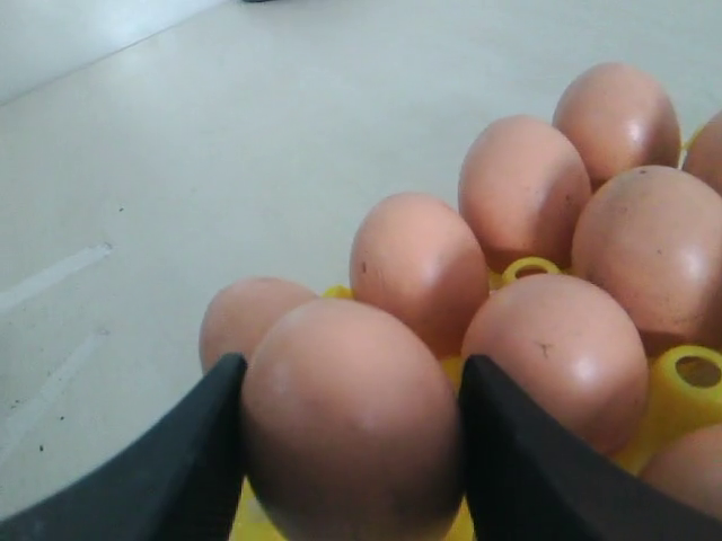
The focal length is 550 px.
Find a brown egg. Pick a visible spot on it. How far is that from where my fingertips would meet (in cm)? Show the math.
Where the fingertips would meet: pixel (356, 394), depth ≈ 12.0 cm
Brown egg: pixel (351, 422), depth ≈ 8.9 cm
Ahead = object depth − fingertip depth = 8.9 − 12.0 = -3.1 cm
Right of the fingertips ≈ -0.1 cm
Down from the fingertips ≈ -0.4 cm
Distance = √(ahead² + right² + down²) = √((-3.1)² + (-0.1)² + (-0.4)²) = 3.1 cm
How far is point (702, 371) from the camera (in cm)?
13.0
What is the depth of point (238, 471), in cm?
10.3
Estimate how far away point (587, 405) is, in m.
0.115
